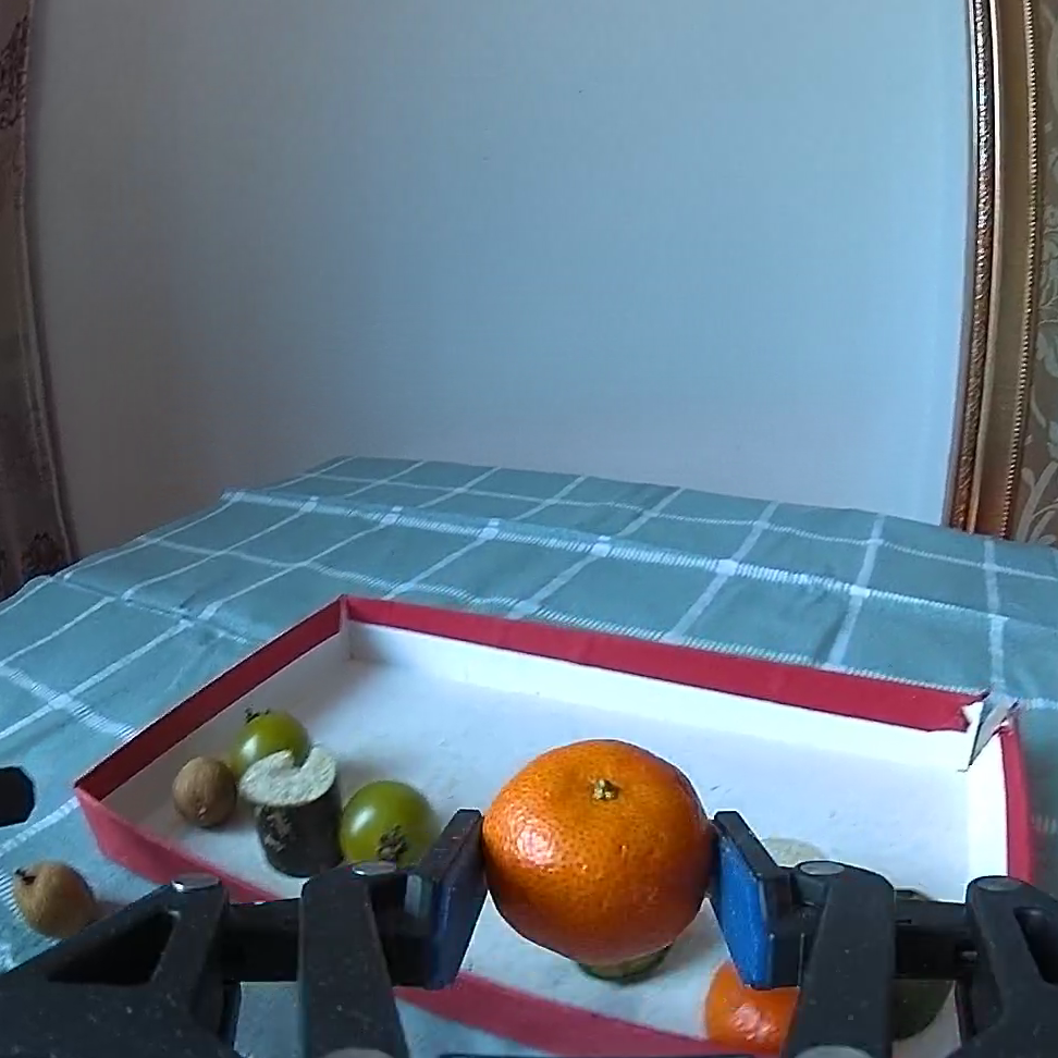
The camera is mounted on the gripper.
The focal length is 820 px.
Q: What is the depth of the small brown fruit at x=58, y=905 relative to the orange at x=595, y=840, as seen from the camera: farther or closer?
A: farther
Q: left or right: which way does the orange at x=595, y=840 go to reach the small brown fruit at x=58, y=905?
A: left
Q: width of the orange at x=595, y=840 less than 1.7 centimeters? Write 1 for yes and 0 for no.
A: 0
